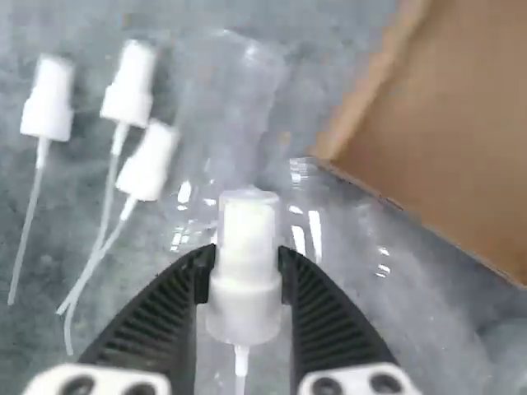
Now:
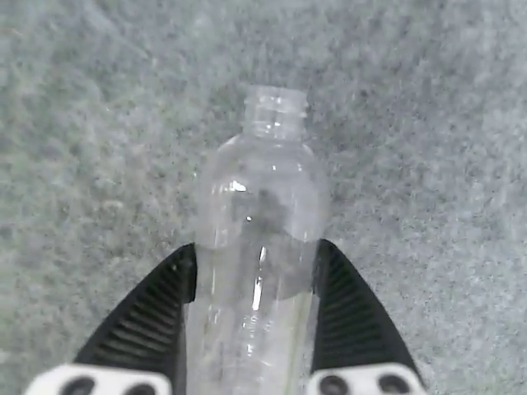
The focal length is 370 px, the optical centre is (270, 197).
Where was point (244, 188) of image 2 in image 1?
out of view
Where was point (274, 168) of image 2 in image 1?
out of view
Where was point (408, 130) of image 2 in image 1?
out of view
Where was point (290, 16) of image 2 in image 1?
out of view
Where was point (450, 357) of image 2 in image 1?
out of view
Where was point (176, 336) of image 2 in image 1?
on the gripper
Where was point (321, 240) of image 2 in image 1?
on the gripper
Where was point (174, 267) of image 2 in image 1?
on the gripper
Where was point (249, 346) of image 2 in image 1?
out of view
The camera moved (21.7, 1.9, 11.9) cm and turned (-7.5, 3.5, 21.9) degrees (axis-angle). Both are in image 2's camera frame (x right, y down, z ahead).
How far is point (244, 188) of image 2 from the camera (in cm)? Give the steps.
In image 1: out of view, so can't triangulate
Estimated depth ≈ 12.5 cm
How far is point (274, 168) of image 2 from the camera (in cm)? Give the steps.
In image 1: out of view, so can't triangulate
Estimated depth ≈ 12.4 cm
